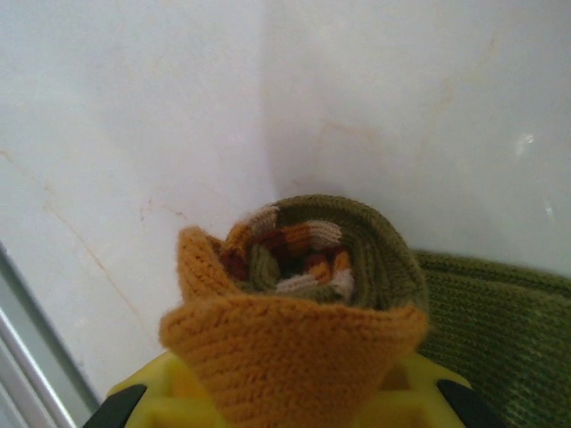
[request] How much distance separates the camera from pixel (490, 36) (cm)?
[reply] around 6.9 cm
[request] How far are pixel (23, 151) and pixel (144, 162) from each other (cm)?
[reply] around 6.6 cm
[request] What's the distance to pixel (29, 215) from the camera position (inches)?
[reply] around 5.9 in
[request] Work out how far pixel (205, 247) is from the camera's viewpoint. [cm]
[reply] around 6.9 cm
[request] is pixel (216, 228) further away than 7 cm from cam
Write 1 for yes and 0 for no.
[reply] 1
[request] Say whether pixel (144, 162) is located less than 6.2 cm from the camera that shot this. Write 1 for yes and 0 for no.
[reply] 0
